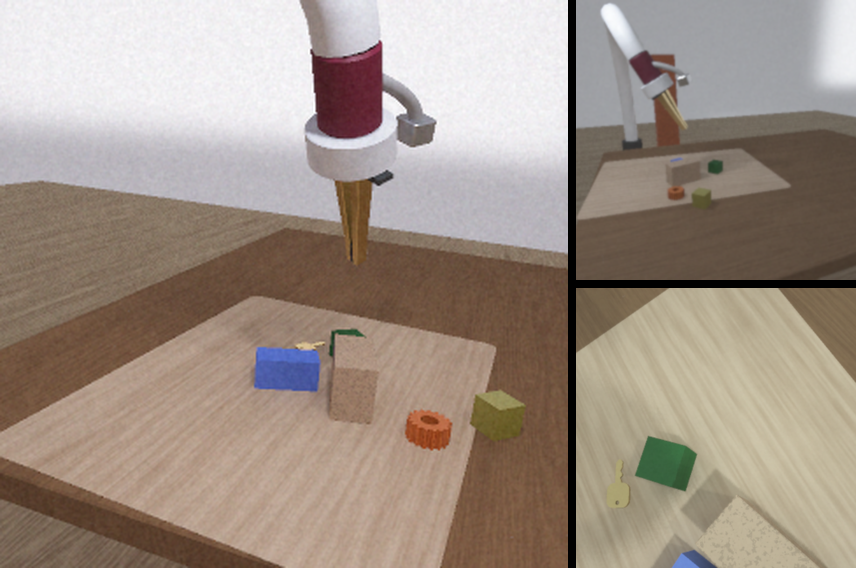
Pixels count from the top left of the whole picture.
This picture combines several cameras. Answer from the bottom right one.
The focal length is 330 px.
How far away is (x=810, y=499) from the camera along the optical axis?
0.262 meters

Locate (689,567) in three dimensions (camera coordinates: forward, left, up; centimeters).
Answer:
(23.4, 2.0, -10.3)

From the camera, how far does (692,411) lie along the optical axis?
0.306 m

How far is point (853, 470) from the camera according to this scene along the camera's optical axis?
0.261m

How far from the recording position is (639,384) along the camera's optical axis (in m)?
0.327

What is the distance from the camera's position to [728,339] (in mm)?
318

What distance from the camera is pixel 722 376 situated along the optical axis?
0.309 meters

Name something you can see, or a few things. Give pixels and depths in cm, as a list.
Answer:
- key (618, 489): 29.7 cm
- cube (666, 462): 26.0 cm

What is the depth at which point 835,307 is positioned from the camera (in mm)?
304

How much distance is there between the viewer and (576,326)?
0.368 metres
